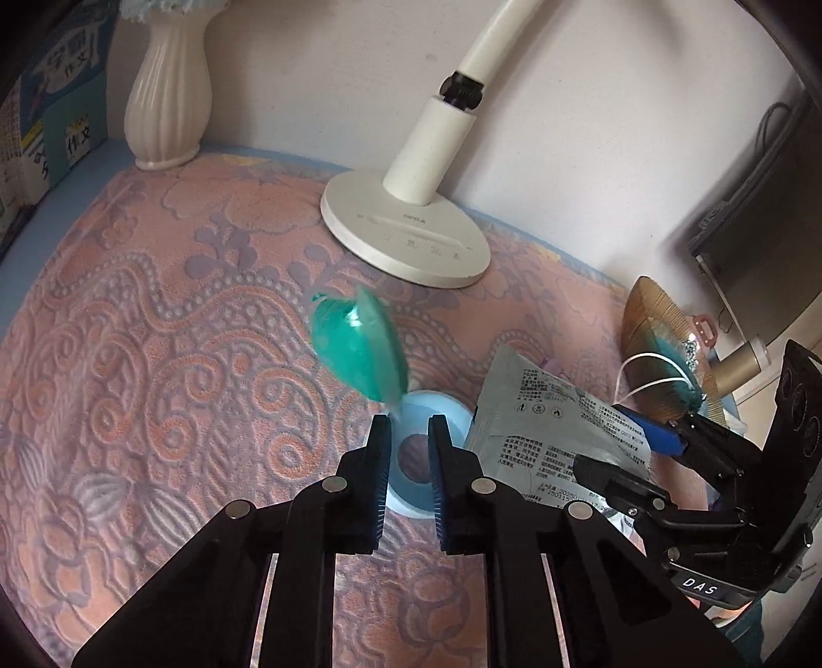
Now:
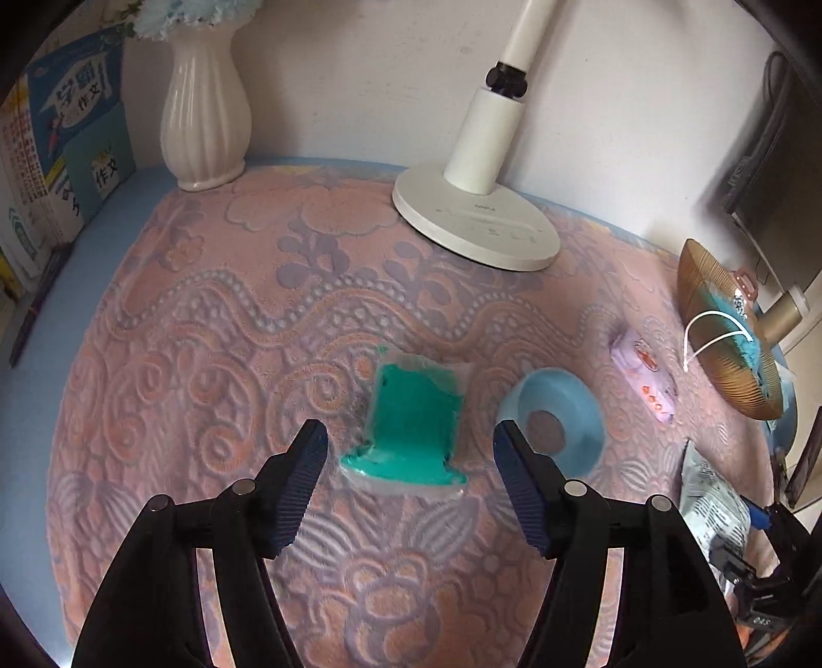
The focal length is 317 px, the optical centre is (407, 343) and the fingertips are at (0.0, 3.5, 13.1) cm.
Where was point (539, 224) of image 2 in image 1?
[470, 242]
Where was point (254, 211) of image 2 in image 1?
[186, 199]
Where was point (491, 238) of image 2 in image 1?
[407, 250]
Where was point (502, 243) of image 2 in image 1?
[418, 257]
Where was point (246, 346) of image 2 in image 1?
[144, 329]
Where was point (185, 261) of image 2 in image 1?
[116, 240]
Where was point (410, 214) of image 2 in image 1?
[329, 216]
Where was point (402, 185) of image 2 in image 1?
[330, 187]
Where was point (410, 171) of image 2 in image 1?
[350, 173]
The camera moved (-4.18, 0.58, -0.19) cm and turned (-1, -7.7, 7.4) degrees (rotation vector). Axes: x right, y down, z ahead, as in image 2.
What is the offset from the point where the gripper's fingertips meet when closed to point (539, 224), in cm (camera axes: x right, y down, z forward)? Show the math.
In image 1: (470, 242)
Lens distortion: too large to triangulate
Depth by eye ~ 26.1 cm
Right of the camera ~ 12.2 cm
Down from the camera ~ -11.0 cm
From the fingertips = (right, down, depth) - fingertips = (12.2, -11.0, 26.1) - (0.0, 3.5, 13.1) = (12.2, -14.5, 13.0) cm
Would closing now pinch that exact spot? no
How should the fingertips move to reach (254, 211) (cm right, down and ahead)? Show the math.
In image 1: (186, 199)
Lens distortion: too large to triangulate
Depth by eye ~ 20.3 cm
Right of the camera ~ -11.5 cm
Down from the camera ~ -9.8 cm
From the fingertips = (right, down, depth) - fingertips = (-11.5, -9.8, 20.3) - (0.0, 3.5, 13.1) = (-11.5, -13.3, 7.2) cm
Would closing now pinch that exact spot? no
